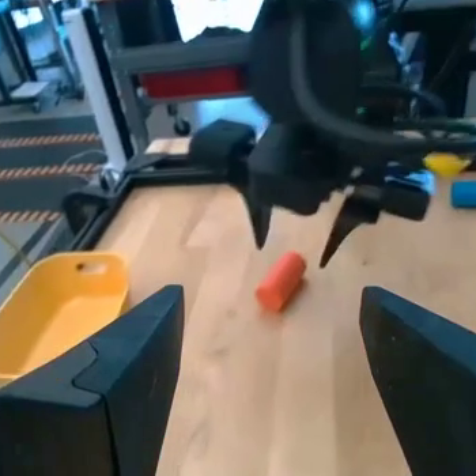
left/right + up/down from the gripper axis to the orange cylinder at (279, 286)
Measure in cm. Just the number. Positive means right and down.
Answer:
[3.4, 13.6]
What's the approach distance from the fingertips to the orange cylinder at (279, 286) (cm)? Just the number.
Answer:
28.9
